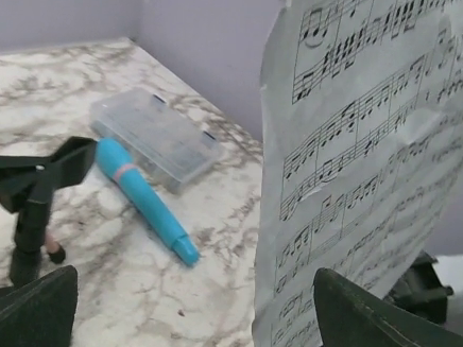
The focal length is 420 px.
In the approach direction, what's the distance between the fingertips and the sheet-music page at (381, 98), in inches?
Close to 2.2 inches.
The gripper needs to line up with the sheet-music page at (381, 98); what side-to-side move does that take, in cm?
I'd say 7.1 centimetres to the right.
